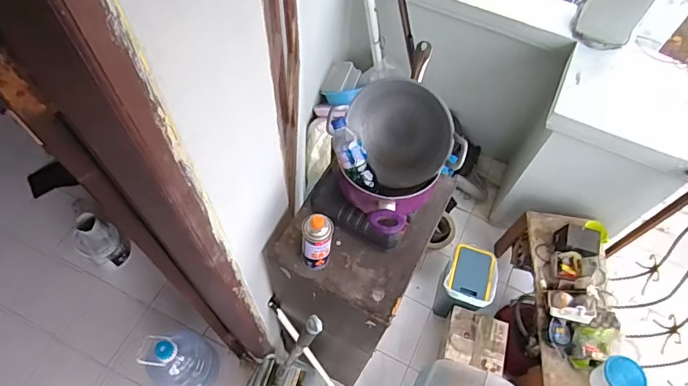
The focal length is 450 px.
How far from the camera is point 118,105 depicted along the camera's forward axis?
47.0 centimetres

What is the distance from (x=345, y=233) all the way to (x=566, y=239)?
1.23 metres

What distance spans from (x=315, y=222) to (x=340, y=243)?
19.3 cm

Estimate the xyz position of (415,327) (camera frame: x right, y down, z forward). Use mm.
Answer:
(339, 633, 2137)

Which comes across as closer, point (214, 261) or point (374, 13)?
point (214, 261)

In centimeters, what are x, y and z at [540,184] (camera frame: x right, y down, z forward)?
(96.9, -4.0, 223.3)

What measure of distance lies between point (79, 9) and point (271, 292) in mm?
1081

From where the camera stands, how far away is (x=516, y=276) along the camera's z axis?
2.24 metres

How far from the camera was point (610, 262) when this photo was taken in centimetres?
205.1

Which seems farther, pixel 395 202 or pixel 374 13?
pixel 374 13

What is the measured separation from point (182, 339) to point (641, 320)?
1.93 meters

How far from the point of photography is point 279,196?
108.9cm

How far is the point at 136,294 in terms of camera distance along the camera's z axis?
2227mm

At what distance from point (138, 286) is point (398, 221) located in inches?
68.04

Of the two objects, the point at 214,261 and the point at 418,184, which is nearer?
the point at 214,261

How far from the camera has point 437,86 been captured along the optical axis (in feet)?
9.00

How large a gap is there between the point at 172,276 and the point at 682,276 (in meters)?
1.90

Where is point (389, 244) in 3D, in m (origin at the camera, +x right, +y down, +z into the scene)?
(0.110, 0.123, 1.090)

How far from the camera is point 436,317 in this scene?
2153 mm

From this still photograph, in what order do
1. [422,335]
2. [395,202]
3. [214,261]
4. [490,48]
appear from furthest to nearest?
[490,48] > [422,335] > [395,202] > [214,261]

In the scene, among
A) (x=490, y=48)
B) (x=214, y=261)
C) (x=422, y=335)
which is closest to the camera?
(x=214, y=261)

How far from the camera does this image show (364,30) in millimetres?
2340

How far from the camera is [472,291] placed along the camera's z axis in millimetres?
1930
